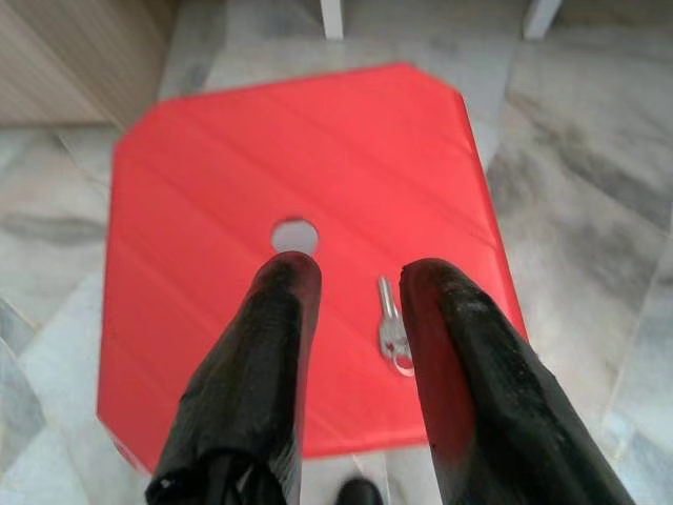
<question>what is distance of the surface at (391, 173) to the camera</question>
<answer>29.0 cm.</answer>
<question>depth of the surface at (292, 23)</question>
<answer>93.7 cm.</answer>
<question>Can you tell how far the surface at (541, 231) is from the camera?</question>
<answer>72.9 cm.</answer>
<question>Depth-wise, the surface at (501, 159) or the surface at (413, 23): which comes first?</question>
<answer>The surface at (501, 159).</answer>
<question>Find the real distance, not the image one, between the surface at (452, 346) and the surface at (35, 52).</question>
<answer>76.2 cm.</answer>
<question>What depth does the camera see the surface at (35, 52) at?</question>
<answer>60.7 cm.</answer>
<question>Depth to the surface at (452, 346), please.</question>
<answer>6.6 cm.</answer>
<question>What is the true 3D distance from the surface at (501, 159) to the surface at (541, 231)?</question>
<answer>15.7 cm.</answer>
